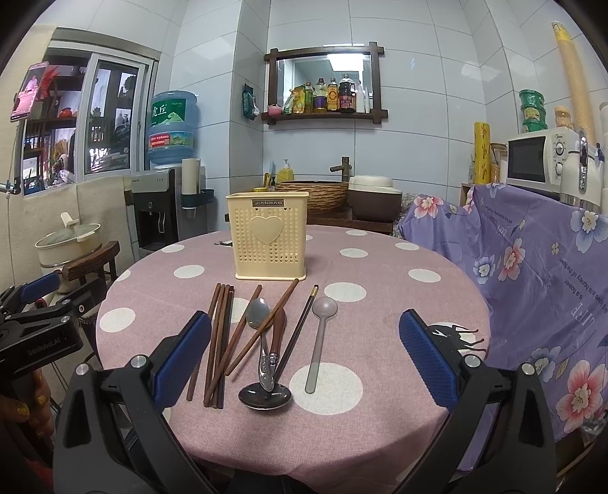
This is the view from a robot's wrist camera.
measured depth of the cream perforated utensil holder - 40.2 centimetres
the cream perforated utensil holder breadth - 13.2 centimetres
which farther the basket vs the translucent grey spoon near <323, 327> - the basket
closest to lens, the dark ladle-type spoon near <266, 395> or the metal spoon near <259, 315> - the dark ladle-type spoon
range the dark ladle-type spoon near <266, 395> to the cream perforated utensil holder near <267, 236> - 27.1 centimetres
